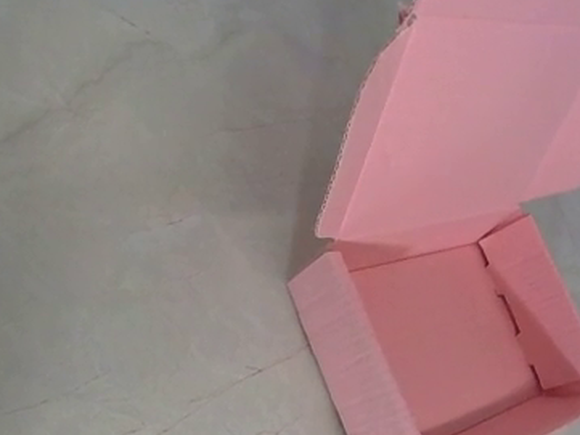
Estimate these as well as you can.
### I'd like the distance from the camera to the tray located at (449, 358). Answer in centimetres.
34.6 cm

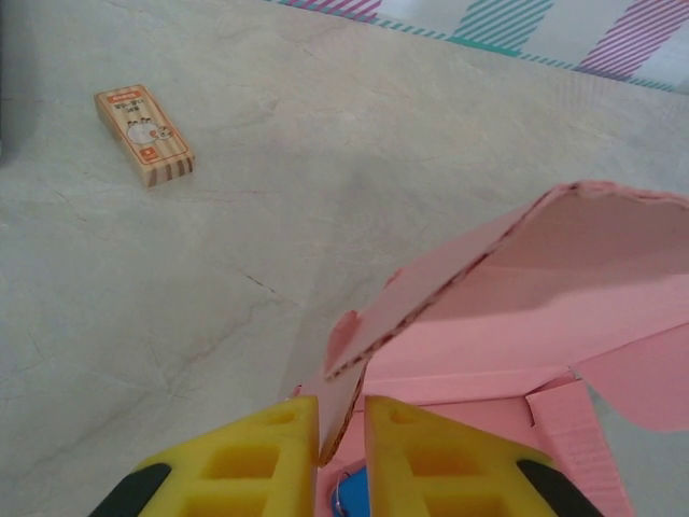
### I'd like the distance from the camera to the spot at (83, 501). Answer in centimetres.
16.2 cm

